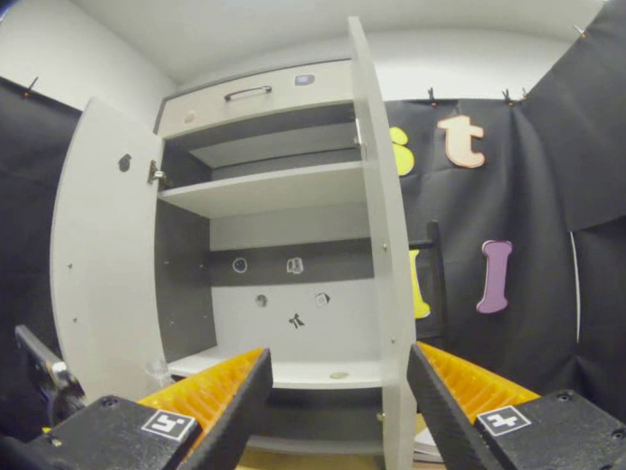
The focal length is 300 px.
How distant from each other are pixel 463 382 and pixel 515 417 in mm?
38

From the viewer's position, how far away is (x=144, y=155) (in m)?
0.561

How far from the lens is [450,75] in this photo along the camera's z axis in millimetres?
1183

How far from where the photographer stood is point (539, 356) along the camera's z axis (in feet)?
2.520

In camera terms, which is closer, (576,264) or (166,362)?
(166,362)

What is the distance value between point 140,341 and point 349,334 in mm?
525

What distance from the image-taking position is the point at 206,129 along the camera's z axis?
2.046ft

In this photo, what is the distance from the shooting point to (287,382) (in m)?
0.500

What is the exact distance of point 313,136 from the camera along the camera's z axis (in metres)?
0.718

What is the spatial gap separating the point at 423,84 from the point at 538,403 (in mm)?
1552

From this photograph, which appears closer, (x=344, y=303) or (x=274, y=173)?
(x=274, y=173)

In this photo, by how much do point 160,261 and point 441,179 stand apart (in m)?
0.998

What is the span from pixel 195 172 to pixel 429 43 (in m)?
1.597

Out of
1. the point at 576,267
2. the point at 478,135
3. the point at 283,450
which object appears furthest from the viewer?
the point at 478,135

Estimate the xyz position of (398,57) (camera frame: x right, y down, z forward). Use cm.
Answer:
(46.5, -114.8, 130.0)

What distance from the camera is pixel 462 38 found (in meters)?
1.246

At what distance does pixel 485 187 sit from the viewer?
96.1cm

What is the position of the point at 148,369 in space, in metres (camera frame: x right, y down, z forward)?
(-0.362, 0.325, 0.487)

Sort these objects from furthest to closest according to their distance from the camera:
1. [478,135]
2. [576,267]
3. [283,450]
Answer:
[478,135] > [576,267] > [283,450]

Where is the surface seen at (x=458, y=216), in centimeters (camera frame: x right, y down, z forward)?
(53.5, -7.6, 96.4)

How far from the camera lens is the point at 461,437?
0.061 meters

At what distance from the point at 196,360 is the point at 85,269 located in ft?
1.315
